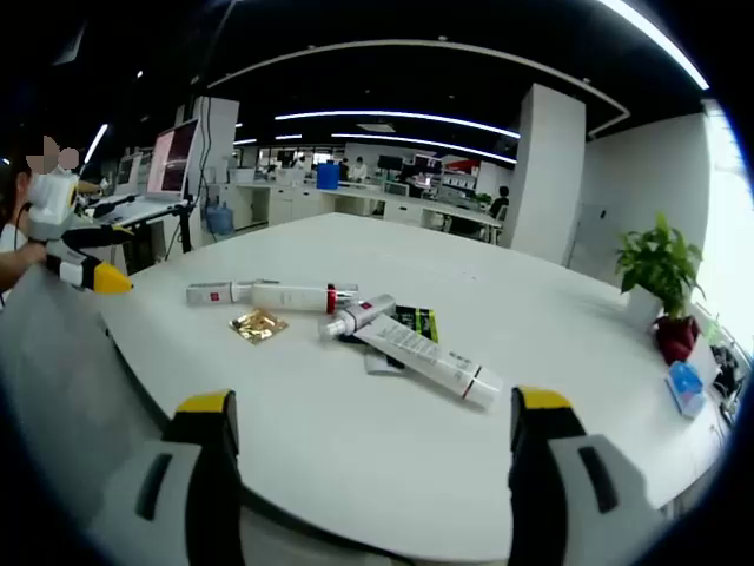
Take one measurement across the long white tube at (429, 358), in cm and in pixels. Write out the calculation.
True size ≈ 4.2 cm
Edge pixels: (420, 376), (438, 343)
Size in pixels = √((438 − 420)² + (376 − 343)²) = 38 px
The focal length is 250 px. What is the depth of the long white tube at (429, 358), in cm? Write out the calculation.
Distance = focal length × true size / size in pixels = 250 × 4.2 / 38 = 27.6 cm
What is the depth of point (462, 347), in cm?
33.0
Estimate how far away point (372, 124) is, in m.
4.718
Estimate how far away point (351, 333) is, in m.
0.305
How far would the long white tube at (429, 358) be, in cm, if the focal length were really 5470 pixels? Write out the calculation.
Distance = focal length × true size / size in pixels = 5470 × 4.2 / 38 = 604.6 cm
